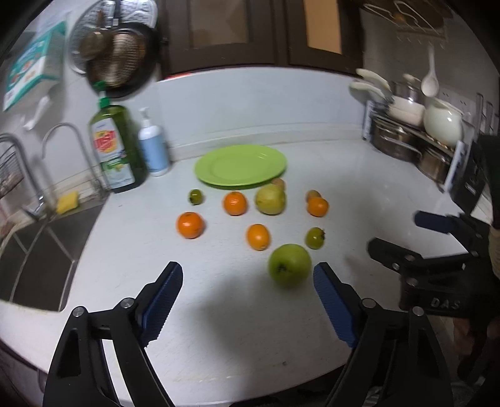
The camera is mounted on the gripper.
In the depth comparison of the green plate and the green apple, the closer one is the green apple.
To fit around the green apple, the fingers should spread 5.1 cm.
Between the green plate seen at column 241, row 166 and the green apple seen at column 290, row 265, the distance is 32.4 cm.
